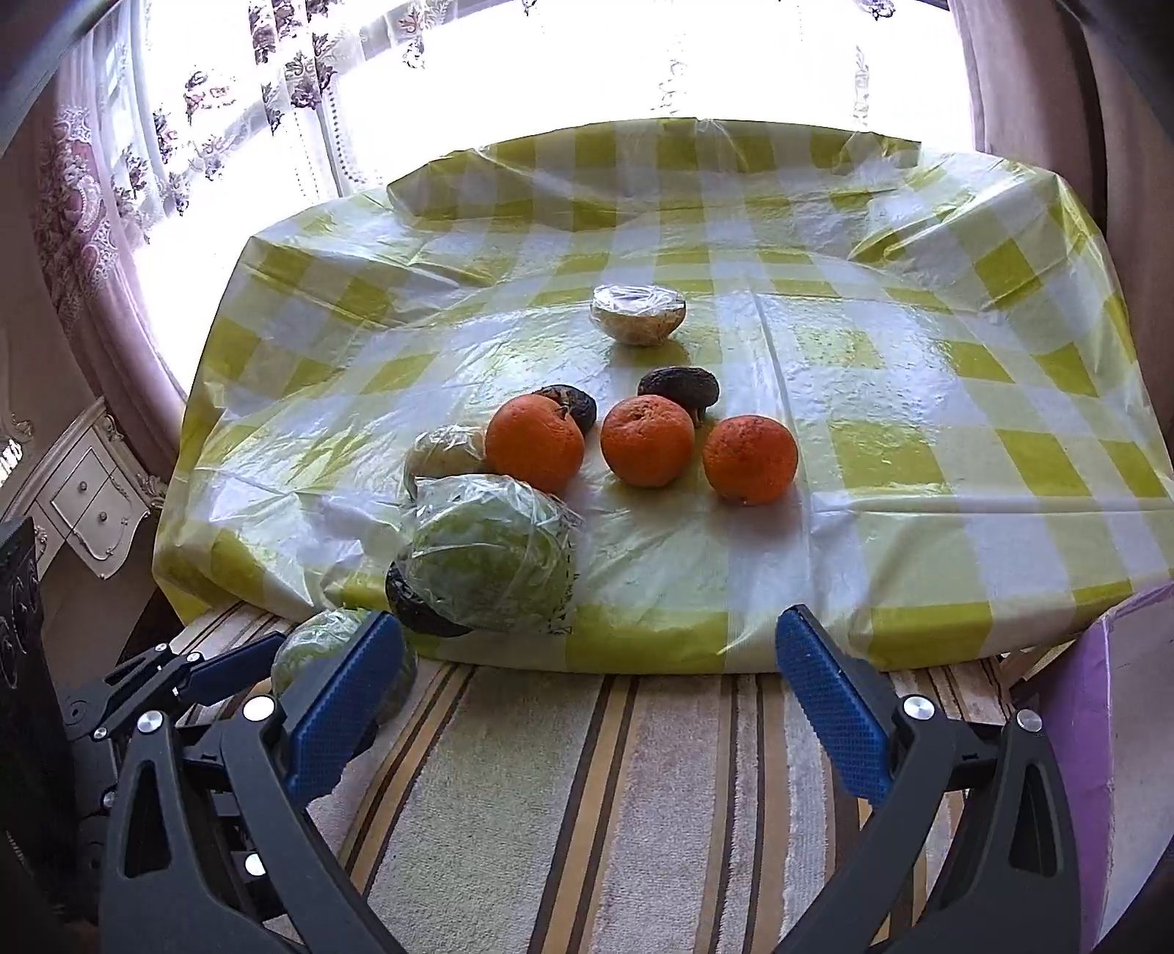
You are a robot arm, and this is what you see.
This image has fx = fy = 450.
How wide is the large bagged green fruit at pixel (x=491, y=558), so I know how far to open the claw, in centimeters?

5.4 centimeters

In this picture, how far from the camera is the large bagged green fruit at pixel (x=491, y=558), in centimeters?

13.4 centimeters

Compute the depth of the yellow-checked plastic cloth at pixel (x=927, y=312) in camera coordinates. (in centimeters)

28.8 centimeters

